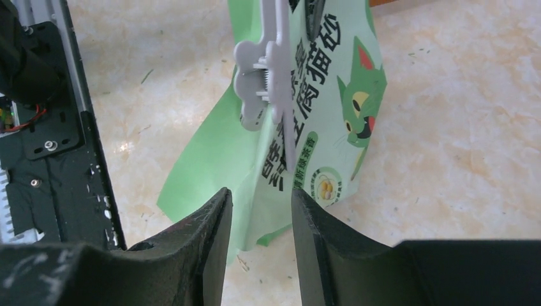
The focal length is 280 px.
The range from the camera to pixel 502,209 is 34.9 centimetres.
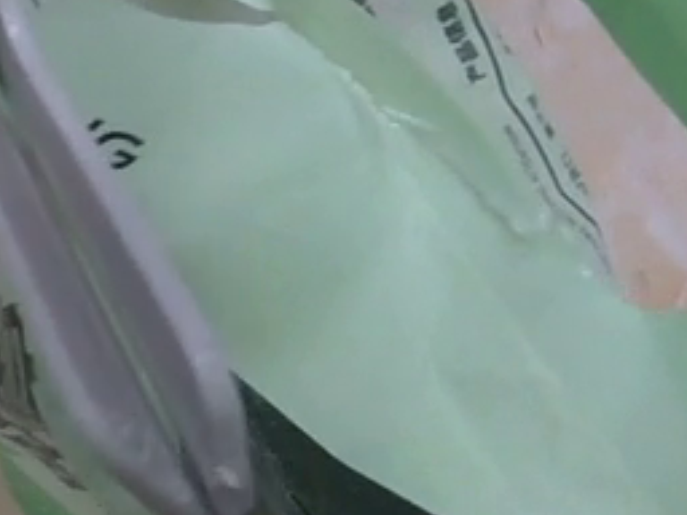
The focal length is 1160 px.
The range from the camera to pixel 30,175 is 11.7 centimetres.
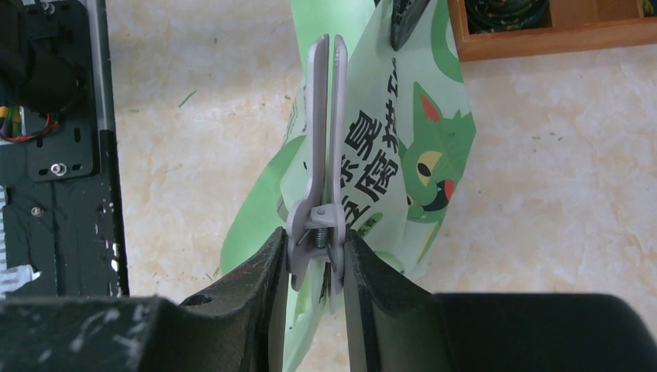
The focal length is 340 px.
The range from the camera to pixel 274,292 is 9.2 centimetres.
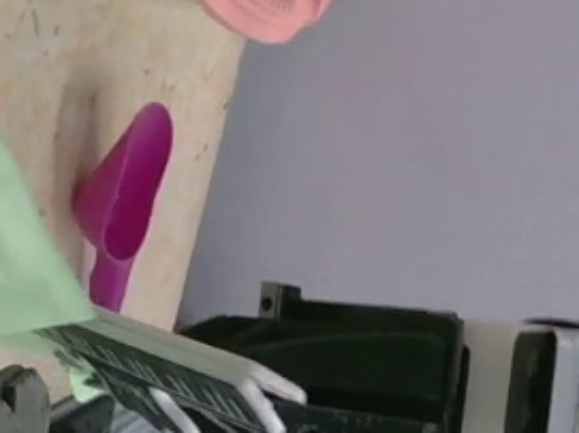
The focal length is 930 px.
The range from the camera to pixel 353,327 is 34.4 centimetres.
